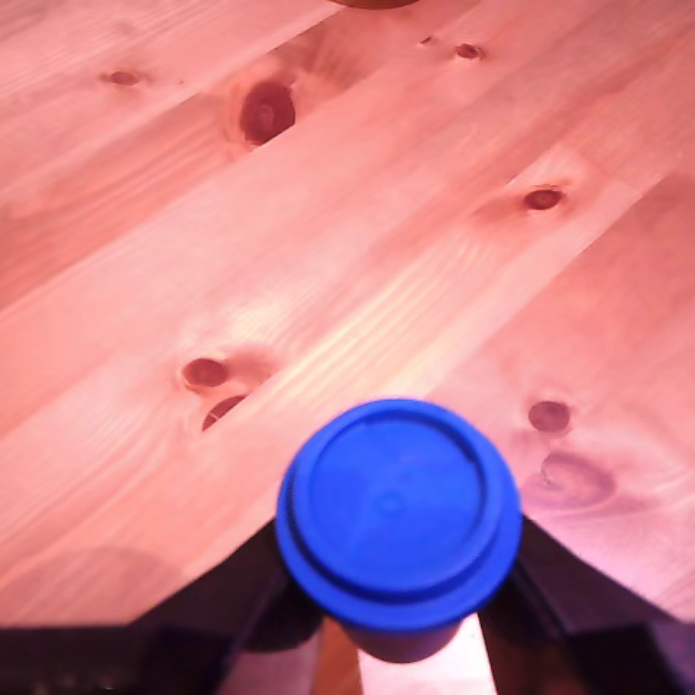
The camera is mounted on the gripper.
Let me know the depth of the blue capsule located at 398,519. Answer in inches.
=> It's roughly 3.3 in from the lens.
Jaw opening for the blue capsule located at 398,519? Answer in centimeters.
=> That'd be about 3.2 cm.
